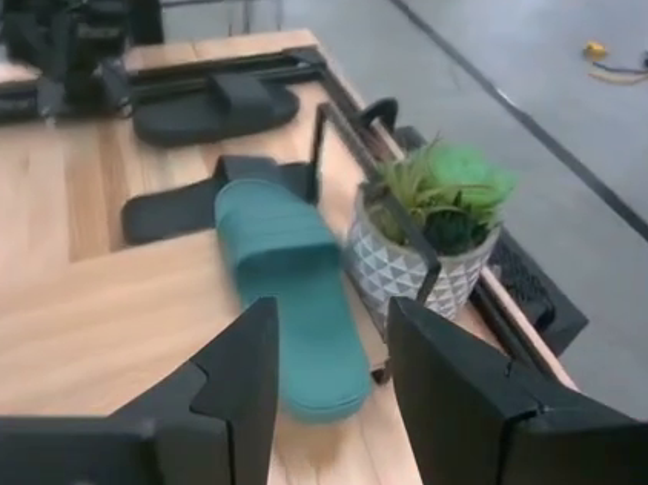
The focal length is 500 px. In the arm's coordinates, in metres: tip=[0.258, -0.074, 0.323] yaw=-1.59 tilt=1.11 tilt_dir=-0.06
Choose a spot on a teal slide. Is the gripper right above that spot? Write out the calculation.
Teal slide: pixel (280, 249)
Spot straight below the gripper: below the picture
Offset right in the picture ≈ 0.003 m
Offset up in the picture ≈ 0.220 m
Picture right, in the arm's axes = (cos(yaw), sin(yaw)) = (cos(-1.59), sin(-1.59)) = (-0.019, -1.000)
Picture up, in the arm's axes = (-sin(yaw), cos(yaw)) = (1.000, -0.019)
Move = offset right · picture right + offset up · picture up = 0.003 · (-0.019, -1.000) + 0.220 · (1.000, -0.019) = (0.220, -0.007) m
New position = tip + move = (0.258, -0.074) + (0.220, -0.007) = (0.478, -0.081) m
Distance to move = √(0.220² + (-0.007)²) = 0.220 m
Lined up (within 0.02 m)? 0.220 ≥ 0.02, so no
